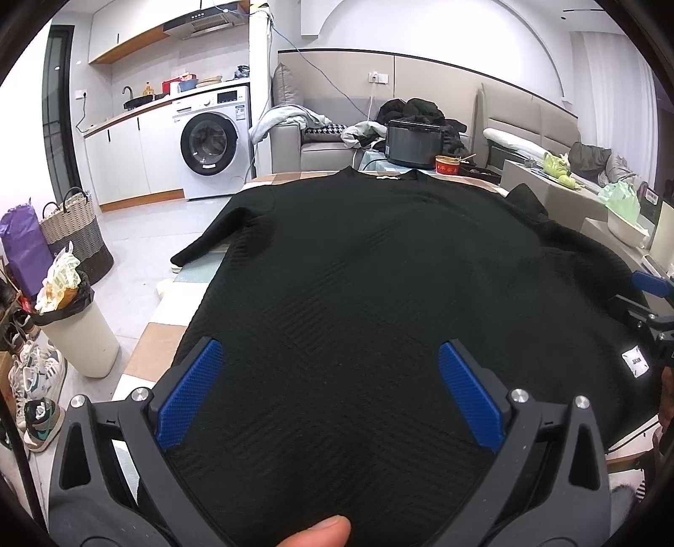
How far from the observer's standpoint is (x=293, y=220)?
1.492 ft

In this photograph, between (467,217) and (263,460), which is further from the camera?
(467,217)

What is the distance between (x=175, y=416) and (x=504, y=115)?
3.521 m

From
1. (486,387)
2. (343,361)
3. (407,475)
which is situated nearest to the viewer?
(486,387)

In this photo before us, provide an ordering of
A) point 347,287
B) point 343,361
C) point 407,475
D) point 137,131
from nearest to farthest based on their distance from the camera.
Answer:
1. point 407,475
2. point 343,361
3. point 347,287
4. point 137,131

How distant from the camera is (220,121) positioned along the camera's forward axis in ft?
5.607

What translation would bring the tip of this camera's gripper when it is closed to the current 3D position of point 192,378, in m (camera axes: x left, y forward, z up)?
(0.055, -0.044, -0.010)

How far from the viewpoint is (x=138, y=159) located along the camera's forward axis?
6.132 feet

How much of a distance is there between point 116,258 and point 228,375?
1815 mm

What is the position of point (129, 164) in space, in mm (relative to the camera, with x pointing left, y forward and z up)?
(2030, 1876, 1041)

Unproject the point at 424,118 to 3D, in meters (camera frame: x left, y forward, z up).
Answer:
(-0.753, 1.734, 1.201)

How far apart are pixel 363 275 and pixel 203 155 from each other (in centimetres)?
214.7

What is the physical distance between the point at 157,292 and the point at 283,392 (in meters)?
1.231

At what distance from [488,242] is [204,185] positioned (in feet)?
7.370

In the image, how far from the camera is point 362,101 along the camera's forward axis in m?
2.184

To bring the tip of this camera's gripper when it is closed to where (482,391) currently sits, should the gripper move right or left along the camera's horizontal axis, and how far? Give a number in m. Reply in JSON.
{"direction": "right", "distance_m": 0.055}

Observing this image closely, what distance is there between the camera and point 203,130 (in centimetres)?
177.6

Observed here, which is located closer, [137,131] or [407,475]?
[407,475]

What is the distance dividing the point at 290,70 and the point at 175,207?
1672mm

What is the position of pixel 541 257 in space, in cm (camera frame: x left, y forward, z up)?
(-37.3, 34.7, 1.8)

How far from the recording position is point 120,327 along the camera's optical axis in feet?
2.927

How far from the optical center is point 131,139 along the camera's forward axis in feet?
5.749

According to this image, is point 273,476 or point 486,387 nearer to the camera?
point 486,387

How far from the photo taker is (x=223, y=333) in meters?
0.243

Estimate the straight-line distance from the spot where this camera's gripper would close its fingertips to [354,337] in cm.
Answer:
12.2

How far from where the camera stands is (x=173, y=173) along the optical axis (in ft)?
6.571

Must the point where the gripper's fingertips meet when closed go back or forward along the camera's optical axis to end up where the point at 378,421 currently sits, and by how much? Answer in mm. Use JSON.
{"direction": "forward", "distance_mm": 42}
